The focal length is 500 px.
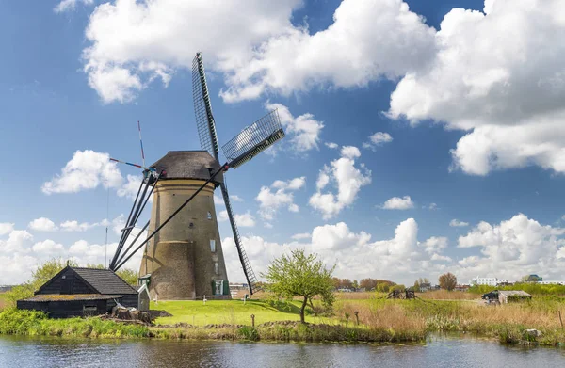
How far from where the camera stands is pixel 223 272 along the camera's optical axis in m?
43.6

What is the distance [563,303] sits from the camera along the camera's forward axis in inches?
1248

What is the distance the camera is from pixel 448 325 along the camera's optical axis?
3070 cm

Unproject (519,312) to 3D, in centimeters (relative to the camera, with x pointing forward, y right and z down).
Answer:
(2842, 1357, 734)

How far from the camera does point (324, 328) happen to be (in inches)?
1003

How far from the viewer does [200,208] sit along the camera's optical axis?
42000 millimetres

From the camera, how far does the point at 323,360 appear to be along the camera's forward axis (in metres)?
19.0

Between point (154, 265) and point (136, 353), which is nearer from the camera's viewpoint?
point (136, 353)

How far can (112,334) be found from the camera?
26.2m

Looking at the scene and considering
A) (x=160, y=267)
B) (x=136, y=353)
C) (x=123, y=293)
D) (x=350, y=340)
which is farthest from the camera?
(x=160, y=267)

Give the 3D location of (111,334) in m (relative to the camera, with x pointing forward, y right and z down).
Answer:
(26.16, -9.01, 7.95)

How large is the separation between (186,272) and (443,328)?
20.2 metres

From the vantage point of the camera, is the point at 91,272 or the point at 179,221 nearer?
the point at 91,272

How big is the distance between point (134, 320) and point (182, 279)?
37.9 ft

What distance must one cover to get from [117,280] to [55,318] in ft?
17.4

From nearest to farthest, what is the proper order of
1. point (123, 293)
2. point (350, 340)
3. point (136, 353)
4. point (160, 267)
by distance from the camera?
1. point (136, 353)
2. point (350, 340)
3. point (123, 293)
4. point (160, 267)

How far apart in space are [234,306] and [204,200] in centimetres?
969

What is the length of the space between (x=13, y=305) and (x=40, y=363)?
18.0 metres

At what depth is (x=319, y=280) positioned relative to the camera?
89.4ft

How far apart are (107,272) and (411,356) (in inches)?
904

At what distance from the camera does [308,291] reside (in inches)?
1069

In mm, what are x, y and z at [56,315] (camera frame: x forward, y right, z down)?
(29938, -13615, 7958)
